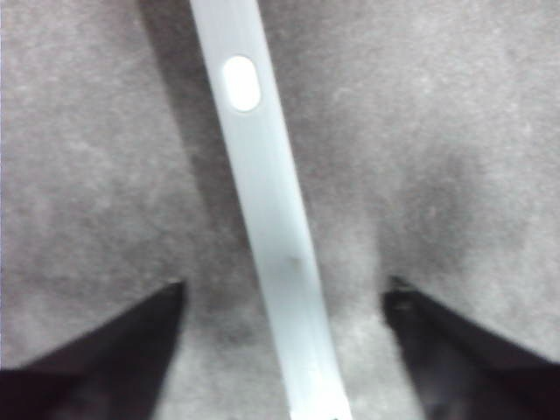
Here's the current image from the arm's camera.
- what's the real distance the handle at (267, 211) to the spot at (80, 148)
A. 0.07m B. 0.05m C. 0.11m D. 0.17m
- A
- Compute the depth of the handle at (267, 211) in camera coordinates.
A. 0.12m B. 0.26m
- A
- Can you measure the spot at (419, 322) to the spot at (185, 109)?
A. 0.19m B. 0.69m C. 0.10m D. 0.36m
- C
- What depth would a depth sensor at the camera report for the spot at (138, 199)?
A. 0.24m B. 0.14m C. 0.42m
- B
